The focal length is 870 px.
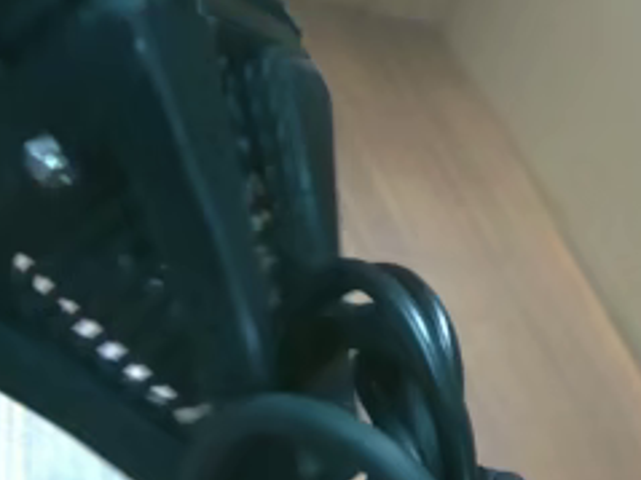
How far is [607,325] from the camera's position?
802 millimetres

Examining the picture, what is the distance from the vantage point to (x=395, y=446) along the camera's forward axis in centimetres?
9.4

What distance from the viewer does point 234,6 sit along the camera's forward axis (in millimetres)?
159

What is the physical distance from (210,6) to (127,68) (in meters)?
0.027

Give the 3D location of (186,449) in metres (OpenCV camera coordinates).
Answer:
(-0.019, 0.030, 0.133)

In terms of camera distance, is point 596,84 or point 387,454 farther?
point 596,84

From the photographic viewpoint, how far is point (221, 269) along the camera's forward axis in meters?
0.127

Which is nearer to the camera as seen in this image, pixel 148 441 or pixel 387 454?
pixel 387 454

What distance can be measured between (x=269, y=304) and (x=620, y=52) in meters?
0.782

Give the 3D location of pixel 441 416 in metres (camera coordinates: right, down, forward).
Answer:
(0.014, 0.020, 0.101)

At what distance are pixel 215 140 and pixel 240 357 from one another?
0.032 meters

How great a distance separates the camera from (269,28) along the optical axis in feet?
0.557

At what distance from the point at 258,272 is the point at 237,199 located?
11 millimetres

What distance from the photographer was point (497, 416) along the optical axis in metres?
0.675

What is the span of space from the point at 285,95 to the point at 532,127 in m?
0.828

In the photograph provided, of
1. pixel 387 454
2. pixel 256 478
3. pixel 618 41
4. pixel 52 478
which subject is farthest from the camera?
pixel 618 41

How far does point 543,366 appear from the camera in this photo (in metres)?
0.734

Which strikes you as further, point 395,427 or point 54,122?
point 54,122

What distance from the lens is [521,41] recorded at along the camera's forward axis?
96.9 cm

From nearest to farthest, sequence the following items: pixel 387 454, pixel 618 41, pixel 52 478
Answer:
pixel 387 454
pixel 52 478
pixel 618 41

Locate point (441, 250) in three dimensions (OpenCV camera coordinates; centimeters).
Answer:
(11.3, 1.0, 79.7)

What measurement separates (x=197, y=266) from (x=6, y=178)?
31 mm

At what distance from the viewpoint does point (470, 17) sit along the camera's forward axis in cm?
106.8
